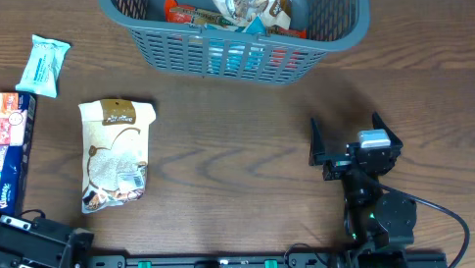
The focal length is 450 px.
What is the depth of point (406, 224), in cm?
59.3
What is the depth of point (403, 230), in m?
0.59
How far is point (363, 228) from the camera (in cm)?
66.7
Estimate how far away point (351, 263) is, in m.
0.65
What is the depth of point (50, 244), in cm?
51.6
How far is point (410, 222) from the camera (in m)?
0.59
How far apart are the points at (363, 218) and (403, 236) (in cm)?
6.5
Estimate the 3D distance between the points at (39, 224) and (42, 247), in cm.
3.0
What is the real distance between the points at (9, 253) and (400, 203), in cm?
49.7
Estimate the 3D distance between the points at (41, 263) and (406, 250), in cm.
50.8
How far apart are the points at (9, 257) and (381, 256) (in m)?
0.51
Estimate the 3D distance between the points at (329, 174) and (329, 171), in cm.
1.9
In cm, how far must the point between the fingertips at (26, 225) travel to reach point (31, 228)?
7.5
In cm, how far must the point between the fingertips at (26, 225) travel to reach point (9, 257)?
7.5
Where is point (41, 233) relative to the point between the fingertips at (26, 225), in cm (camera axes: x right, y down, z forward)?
-0.9, 2.9, 6.9
